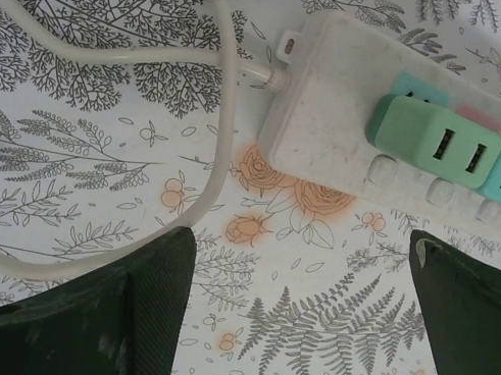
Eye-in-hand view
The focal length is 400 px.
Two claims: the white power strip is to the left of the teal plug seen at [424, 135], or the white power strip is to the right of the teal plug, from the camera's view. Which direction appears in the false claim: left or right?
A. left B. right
B
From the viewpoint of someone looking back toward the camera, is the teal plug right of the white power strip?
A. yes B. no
B
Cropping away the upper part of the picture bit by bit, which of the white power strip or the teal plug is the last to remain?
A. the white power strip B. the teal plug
B
